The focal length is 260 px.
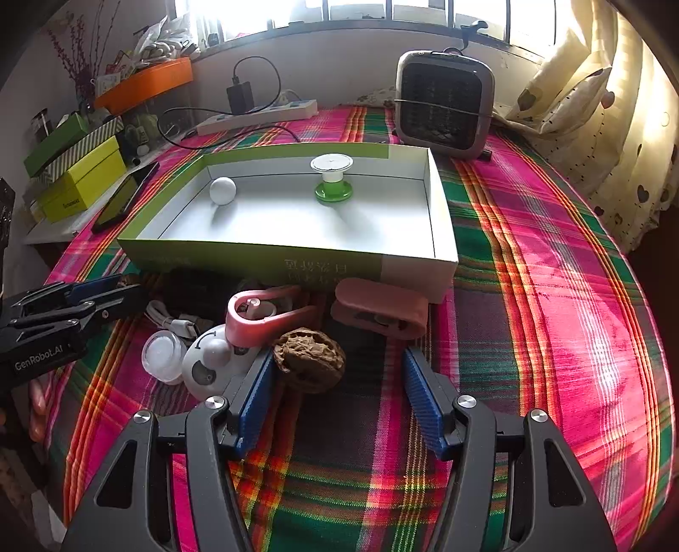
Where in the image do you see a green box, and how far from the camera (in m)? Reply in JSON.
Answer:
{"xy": [254, 259], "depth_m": 0.137}

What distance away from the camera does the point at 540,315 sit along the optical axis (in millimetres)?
131

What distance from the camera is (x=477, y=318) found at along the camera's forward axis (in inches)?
5.32

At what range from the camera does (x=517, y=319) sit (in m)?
0.131

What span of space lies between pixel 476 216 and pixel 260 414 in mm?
211

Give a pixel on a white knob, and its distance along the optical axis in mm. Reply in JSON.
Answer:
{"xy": [223, 191], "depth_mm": 211}

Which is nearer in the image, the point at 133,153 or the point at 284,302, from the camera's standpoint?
the point at 284,302

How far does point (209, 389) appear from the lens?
0.101m

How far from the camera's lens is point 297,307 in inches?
5.44

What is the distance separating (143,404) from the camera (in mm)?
109

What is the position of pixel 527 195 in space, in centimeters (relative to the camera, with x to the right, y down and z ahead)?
(20.8, -9.8, 21.9)

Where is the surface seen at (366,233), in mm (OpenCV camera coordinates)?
(21, -37, 182)

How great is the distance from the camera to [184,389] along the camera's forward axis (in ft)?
0.384

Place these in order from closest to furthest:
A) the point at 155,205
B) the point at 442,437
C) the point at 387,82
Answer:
the point at 442,437, the point at 155,205, the point at 387,82

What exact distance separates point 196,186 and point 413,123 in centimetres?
25.9

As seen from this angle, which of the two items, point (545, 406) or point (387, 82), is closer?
point (545, 406)

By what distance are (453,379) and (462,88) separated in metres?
0.281

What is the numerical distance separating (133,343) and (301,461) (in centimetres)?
13.5

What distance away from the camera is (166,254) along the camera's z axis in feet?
0.493
